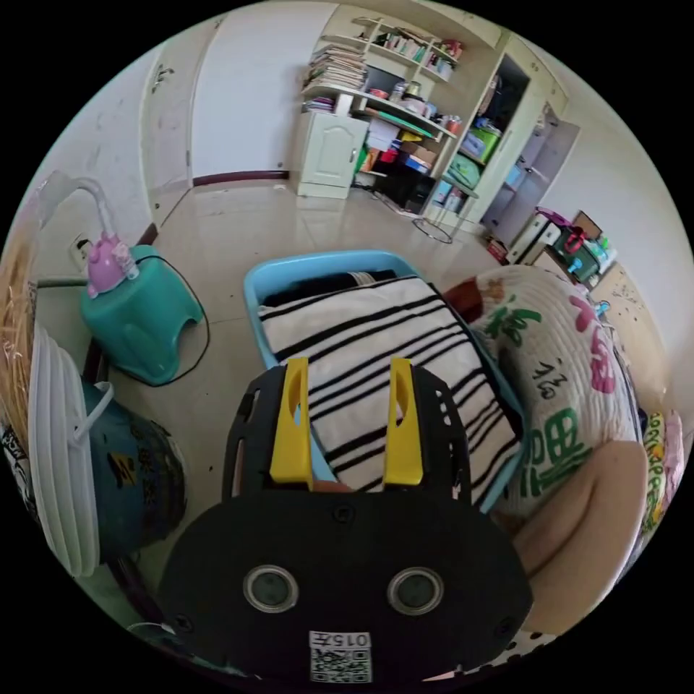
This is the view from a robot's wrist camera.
Query: I'm checking: the folded striped short sleeve seen at 354,361 further than 53 centimetres from the camera? Reply YES or NO.
Result: NO.
Query: Tell me if the spot at pixel 317,358 is nearer to the camera than 17 centimetres. Reply YES or NO.
Result: NO.
Query: Let me know whether the spot at pixel 387,347 is farther from the camera than 20 centimetres. Reply YES or NO.
Result: YES.
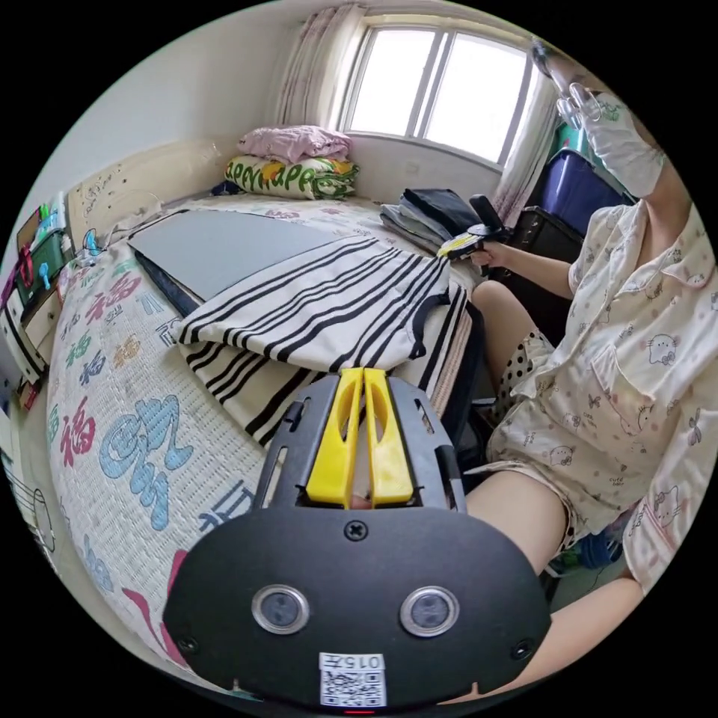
Query: I'm checking: the grey board seen at 217,251 further than 30 centimetres from the camera? Reply YES or NO.
Result: YES.
Query: Tell me if the spot at pixel 415,496 is nearer to the camera than 3 centimetres. Reply YES or NO.
Result: NO.
Query: Let me know whether the spot at pixel 470,349 is farther from the camera than 70 centimetres. Reply YES or NO.
Result: NO.
